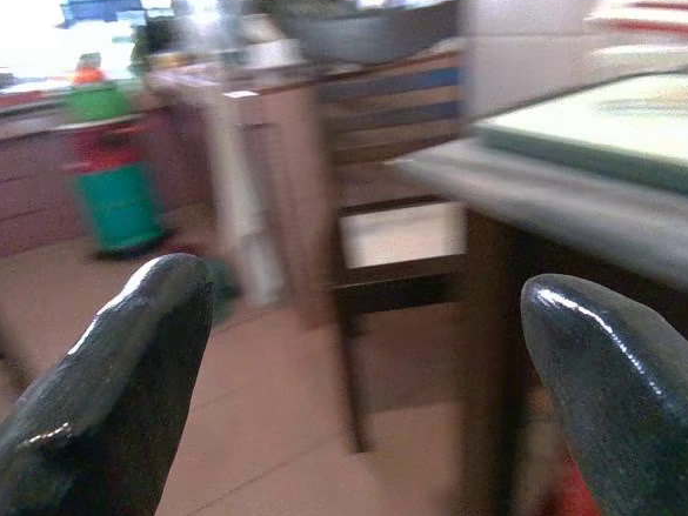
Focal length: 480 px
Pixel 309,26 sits 102.7 centimeters from the camera.
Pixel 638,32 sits 39.6 centimeters from the camera.
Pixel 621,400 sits 7.0 centimeters from the camera.
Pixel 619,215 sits 29.1 centimeters from the camera.
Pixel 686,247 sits 25.3 centimeters from the camera.
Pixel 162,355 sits 7.4 centimeters from the camera.
